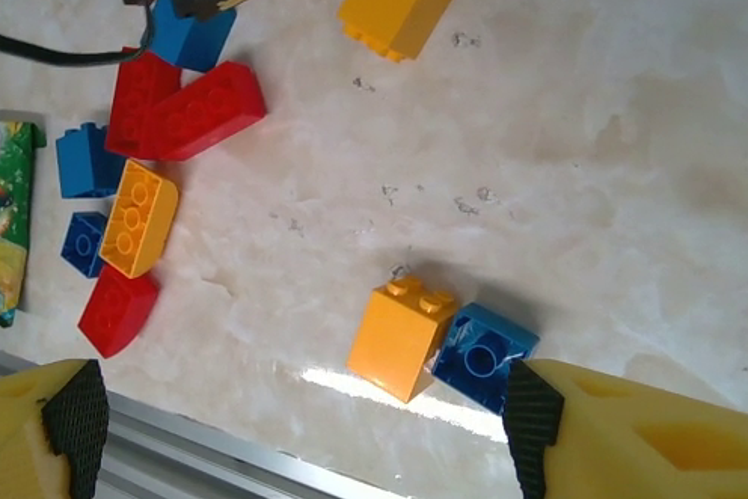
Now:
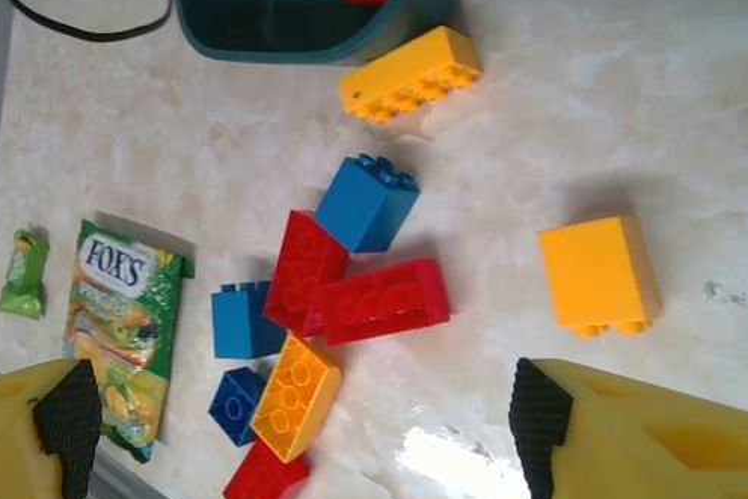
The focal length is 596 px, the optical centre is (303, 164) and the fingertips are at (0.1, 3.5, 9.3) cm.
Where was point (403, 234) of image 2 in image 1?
[225, 53]
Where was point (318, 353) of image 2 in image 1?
[155, 172]
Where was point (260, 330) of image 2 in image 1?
[102, 168]
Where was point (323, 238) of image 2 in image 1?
[151, 66]
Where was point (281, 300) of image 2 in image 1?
[119, 132]
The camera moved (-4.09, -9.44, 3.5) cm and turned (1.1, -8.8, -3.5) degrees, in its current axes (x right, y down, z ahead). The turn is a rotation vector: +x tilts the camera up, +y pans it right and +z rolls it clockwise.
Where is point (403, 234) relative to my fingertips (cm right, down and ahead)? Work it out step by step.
In image 1: (225, 53)
Lens distortion: small
With the camera's turn undone = (225, 53) rotated by (-1.1, 8.8, 3.5) degrees = (324, 64)
Parallax in y = 64 − 234 = -170 px
Pixels from centre = 64 − 164 = -100 px
Depth = (focal length × move down − pixels from centre × move ahead) ÷ parallax = (596 × (-9.44) − (-100) × 3.5) ÷ (-170) = (-5626.24 − (-350)) ÷ (-170) = -5276.24 ÷ (-170) = 31.0 cm
Right of the camera = (x − centre x) × depth ÷ focal length = (403 − 303) × 31.0 ÷ 596 = 5.2 cm
Down from the camera = (y − centre y) × depth ÷ focal length = (234 − 164) × 31.0 ÷ 596 = 3.6 cm
Offset = (right, down, depth) − fingertips = (5.2, 3.6, 31.0) − (0.1, 3.5, 9.3) = (5.1, 0.1, 21.7) cm
Between the fingers? no
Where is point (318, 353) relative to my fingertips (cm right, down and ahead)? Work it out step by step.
In image 1: (155, 172)
Lens distortion: small
With the camera's turn undone = (155, 172) rotated by (-1.1, 8.8, 3.5) degrees = (249, 177)
Parallax in y = 177 − 353 = -176 px
Pixels from centre = 177 − 164 = 13 px
Depth = (focal length × move down − pixels from centre × move ahead) ÷ parallax = (596 × (-9.44) − 13 × 3.5) ÷ (-176) = (-5626.24 − 45.5) ÷ (-176) = -5671.74 ÷ (-176) = 32.2 cm
Right of the camera = (x − centre x) × depth ÷ focal length = (318 − 303) × 32.2 ÷ 596 = 0.8 cm
Down from the camera = (y − centre y) × depth ÷ focal length = (353 − 164) × 32.2 ÷ 596 = 10.2 cm
Offset = (right, down, depth) − fingertips = (0.8, 10.2, 32.2) − (0.1, 3.5, 9.3) = (0.7, 6.7, 22.9) cm
Between the fingers? no
